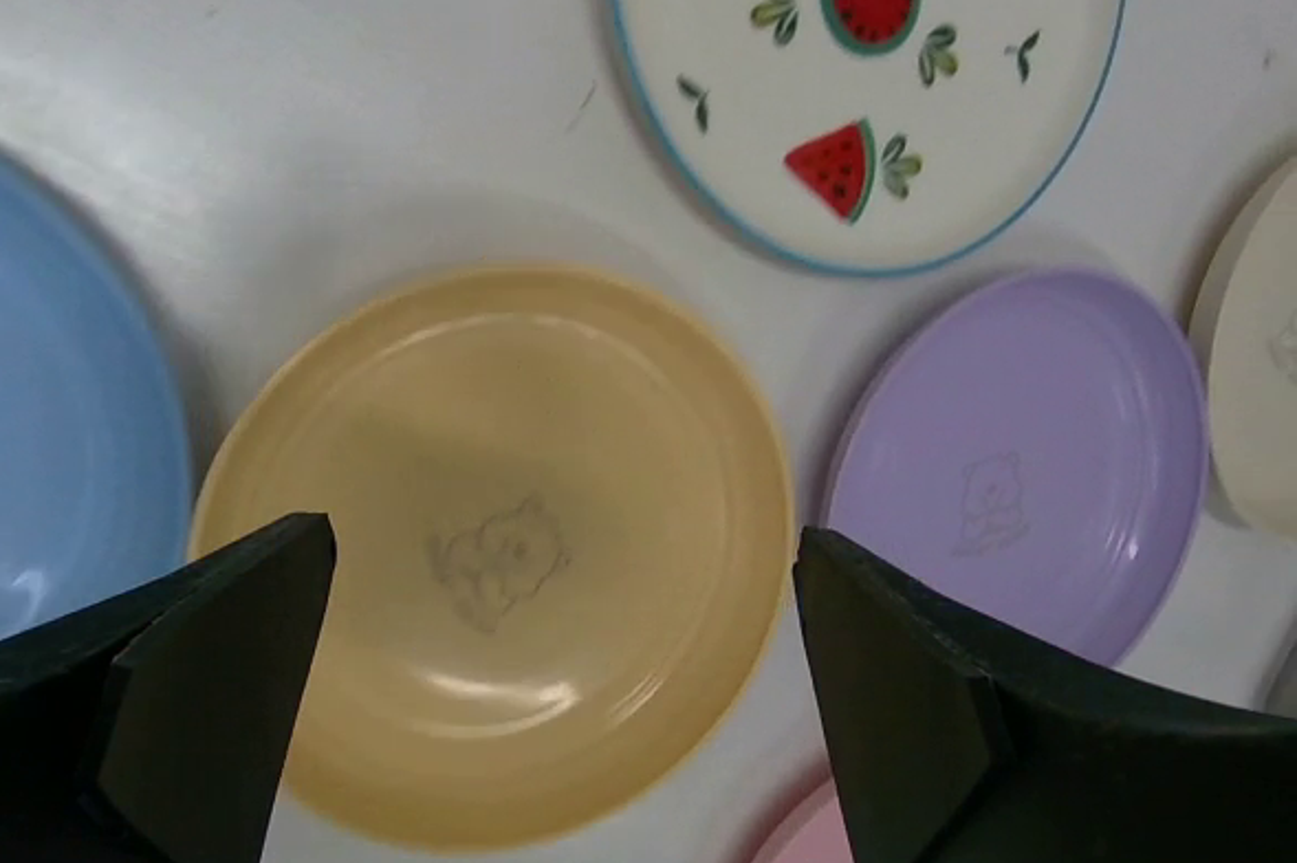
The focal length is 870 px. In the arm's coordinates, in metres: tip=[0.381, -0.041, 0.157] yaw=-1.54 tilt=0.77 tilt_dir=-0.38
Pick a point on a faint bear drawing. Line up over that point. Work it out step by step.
Faint bear drawing: at (996, 522)
Where the gripper would land: (422, 421)
Error right in the picture ≈ 0.246 m
Error up in the picture ≈ -0.058 m
Picture right, in the arm's axes = (cos(yaw), sin(yaw)) = (cos(-1.54), sin(-1.54)) = (0.031, -1.000)
Picture up, in the arm's axes = (-sin(yaw), cos(yaw)) = (1.000, 0.031)
Move = error right × picture right + error up × picture up = 0.246 × (0.031, -1.000) + (-0.058) × (1.000, 0.031) = (-0.050, -0.248) m
New position = tip + move = (0.381, -0.041) + (-0.050, -0.248) = (0.331, -0.289) m
Distance to move = √((-0.050)² + (-0.248)²) = 0.253 m
Lined up to begin with (within 0.02 m)? 0.253 ≥ 0.02, so no
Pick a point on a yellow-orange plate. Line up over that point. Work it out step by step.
Yellow-orange plate: at (540, 459)
Where the gripper would land: (422, 421)
Error right in the picture ≈ 0.040 m
Error up in the picture ≈ -0.015 m
Picture right, in the arm's axes = (cos(yaw), sin(yaw)) = (cos(-1.54), sin(-1.54)) = (0.031, -1.000)
Picture up, in the arm's axes = (-sin(yaw), cos(yaw)) = (1.000, 0.031)
Move = error right × picture right + error up × picture up = 0.040 × (0.031, -1.000) + (-0.015) × (1.000, 0.031) = (-0.014, -0.040) m
New position = tip + move = (0.381, -0.041) + (-0.014, -0.040) = (0.367, -0.081) m
Distance to move = √((-0.014)² + (-0.040)²) = 0.042 m
Lined up to begin with (within 0.02 m)? 0.042 ≥ 0.02, so no
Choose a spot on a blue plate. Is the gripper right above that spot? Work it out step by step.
Blue plate: at (36, 430)
Where the gripper would land: (422, 421)
Error right in the picture ≈ -0.106 m
Error up in the picture ≈ 0.003 m
Picture right, in the arm's axes = (cos(yaw), sin(yaw)) = (cos(-1.54), sin(-1.54)) = (0.031, -1.000)
Picture up, in the arm's axes = (-sin(yaw), cos(yaw)) = (1.000, 0.031)
Move = error right × picture right + error up × picture up = -0.106 × (0.031, -1.000) + 0.003 × (1.000, 0.031) = (0.000, 0.106) m
New position = tip + move = (0.381, -0.041) + (0.000, 0.106) = (0.381, 0.065) m
Distance to move = √(0.000² + 0.106²) = 0.106 m
Lined up (within 0.02 m)? 0.106 ≥ 0.02, so no
